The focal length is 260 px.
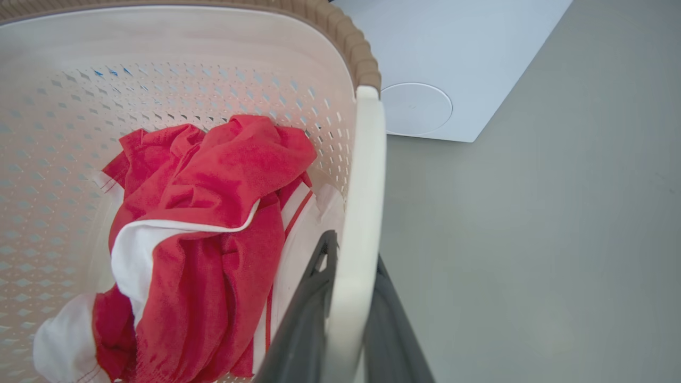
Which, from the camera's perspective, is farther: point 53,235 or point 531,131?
point 531,131

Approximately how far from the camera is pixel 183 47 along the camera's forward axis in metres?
0.15

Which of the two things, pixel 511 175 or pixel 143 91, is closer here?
pixel 143 91

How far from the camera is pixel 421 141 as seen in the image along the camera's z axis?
10.04 inches

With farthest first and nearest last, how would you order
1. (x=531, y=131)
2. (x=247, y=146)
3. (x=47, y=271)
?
(x=531, y=131) → (x=47, y=271) → (x=247, y=146)

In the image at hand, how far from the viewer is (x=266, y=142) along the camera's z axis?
0.513 ft

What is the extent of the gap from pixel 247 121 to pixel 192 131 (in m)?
0.06

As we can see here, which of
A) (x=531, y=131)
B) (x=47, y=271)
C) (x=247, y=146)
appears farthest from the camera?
(x=531, y=131)

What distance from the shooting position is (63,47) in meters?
0.15

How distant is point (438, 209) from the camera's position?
0.24 metres

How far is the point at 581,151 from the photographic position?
9.16 inches

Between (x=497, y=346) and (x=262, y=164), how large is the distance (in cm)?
22.2

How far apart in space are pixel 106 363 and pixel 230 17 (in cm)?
21.3

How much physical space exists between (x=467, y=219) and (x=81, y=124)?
0.32m

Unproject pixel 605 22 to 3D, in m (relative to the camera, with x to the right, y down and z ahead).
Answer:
(0.285, -0.206, 0.263)

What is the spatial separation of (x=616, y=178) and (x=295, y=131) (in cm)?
28.0

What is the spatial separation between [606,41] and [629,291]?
0.833 ft

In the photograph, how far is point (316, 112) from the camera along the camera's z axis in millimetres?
166

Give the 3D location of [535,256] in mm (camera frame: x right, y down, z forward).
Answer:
(163, 37, 216)

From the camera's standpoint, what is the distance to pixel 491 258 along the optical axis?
22.1 cm

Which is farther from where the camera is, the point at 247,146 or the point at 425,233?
the point at 425,233

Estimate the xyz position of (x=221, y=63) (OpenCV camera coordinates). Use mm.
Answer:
(-72, -90, 157)

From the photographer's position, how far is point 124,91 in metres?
0.18
